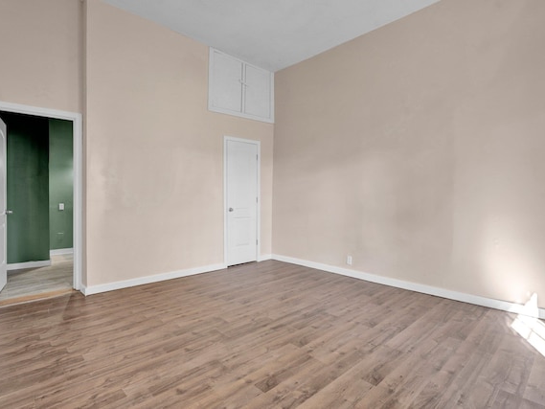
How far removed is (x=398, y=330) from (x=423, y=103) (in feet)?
9.27

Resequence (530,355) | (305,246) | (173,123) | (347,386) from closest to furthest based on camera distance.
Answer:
(347,386) → (530,355) → (173,123) → (305,246)

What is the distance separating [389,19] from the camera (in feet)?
13.5

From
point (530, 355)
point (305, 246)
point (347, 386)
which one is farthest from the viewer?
point (305, 246)

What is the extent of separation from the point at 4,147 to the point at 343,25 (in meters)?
4.78

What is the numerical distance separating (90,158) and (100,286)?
5.35 ft

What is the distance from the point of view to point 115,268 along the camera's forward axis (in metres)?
4.03

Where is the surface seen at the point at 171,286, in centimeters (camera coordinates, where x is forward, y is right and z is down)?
(417, -138, 113)

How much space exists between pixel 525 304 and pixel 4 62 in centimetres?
622

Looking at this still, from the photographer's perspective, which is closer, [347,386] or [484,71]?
[347,386]

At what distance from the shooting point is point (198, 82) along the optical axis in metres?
4.81

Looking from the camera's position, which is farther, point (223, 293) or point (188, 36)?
point (188, 36)

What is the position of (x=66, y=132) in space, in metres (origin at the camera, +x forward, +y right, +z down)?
(6.32, -4.25, -1.48)

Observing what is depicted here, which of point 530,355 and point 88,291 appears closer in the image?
point 530,355

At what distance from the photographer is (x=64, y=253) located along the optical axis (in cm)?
641

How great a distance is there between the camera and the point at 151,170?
172 inches

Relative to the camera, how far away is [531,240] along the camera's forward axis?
10.4ft

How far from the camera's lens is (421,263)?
3939 millimetres

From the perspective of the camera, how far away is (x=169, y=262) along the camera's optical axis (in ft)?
14.9

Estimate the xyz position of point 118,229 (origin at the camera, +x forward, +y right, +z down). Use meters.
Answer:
(4.07, -2.06, 0.33)

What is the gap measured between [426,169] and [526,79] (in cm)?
133

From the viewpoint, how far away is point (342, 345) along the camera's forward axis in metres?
2.57

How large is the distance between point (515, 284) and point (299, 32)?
4.26m
